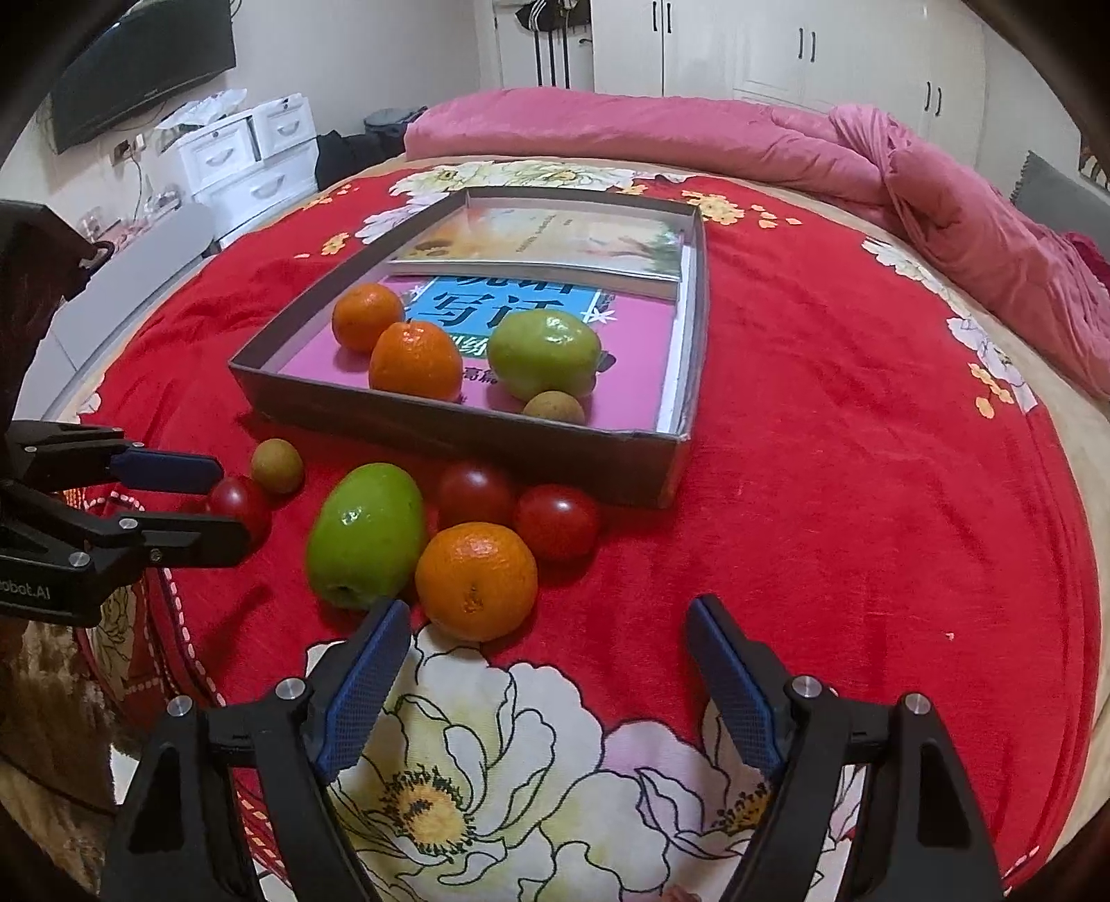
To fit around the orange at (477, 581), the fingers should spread 4 cm.
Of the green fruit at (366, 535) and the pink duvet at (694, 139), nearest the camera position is the green fruit.
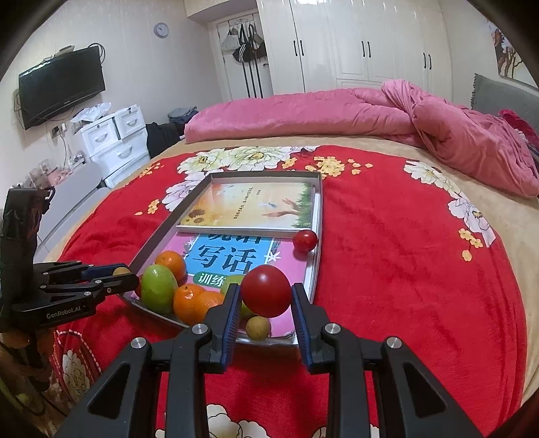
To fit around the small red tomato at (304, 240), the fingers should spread 3 cm.
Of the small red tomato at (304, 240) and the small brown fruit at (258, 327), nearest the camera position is the small brown fruit.
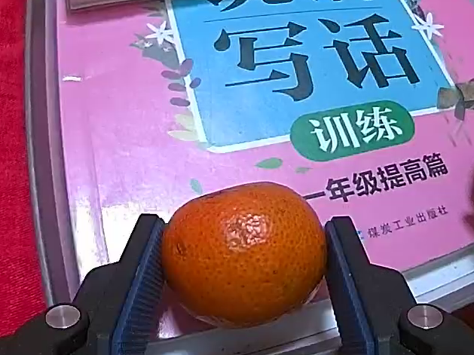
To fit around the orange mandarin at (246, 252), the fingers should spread 4 cm.
